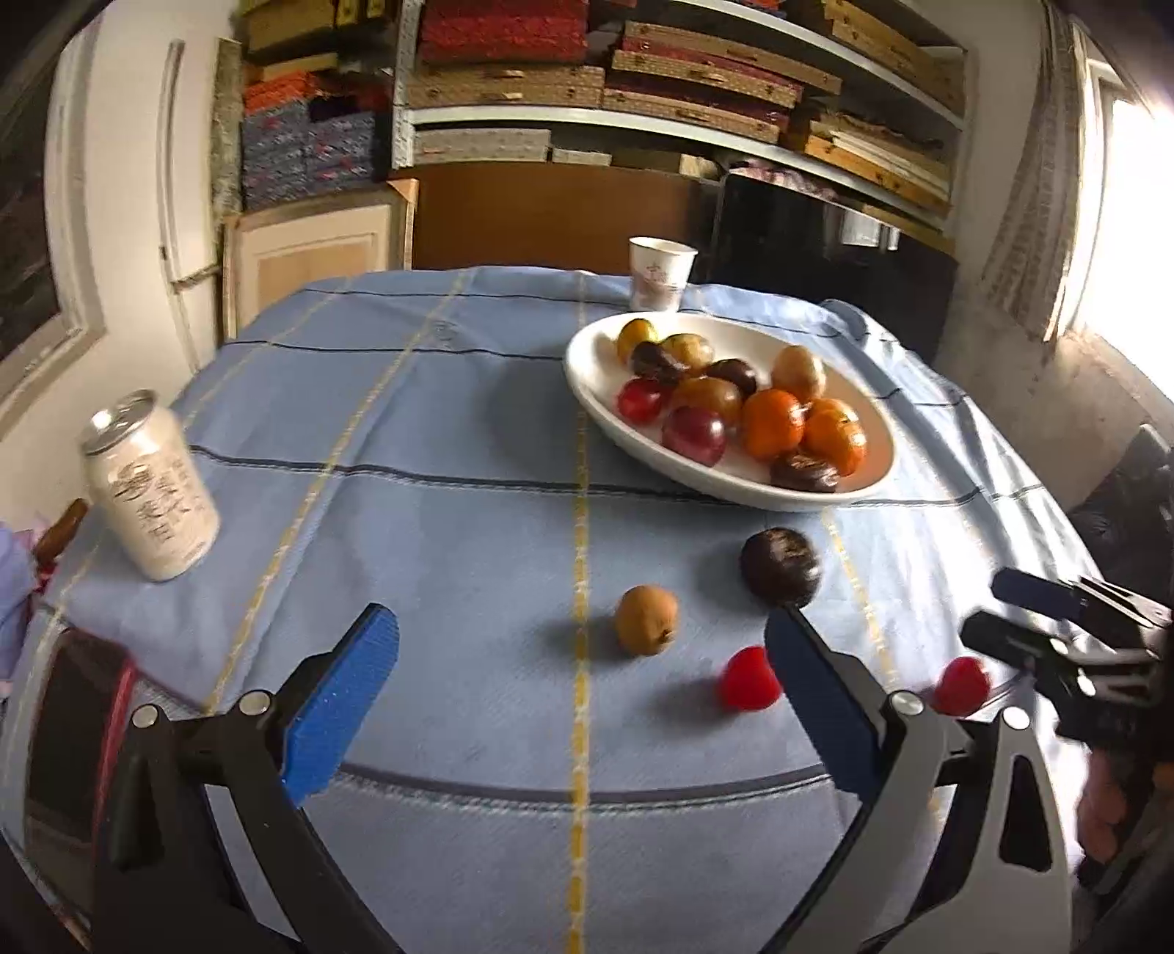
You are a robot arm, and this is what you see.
Vertical direction of the red cherry tomato at (748, 687) from the paper cup in the frame: down
Sliding the white plate at (735, 488) over to the paper cup would move it in the image in this vertical direction: up.
Judged by distance to the camera, the red cherry tomato at (748, 687) versus the paper cup is closer.
Vertical direction in the photo, the paper cup to the small tan fruit at (646, 614): down.
toward the small tan fruit at (646, 614), the camera-relative depth direction for the paper cup: closer
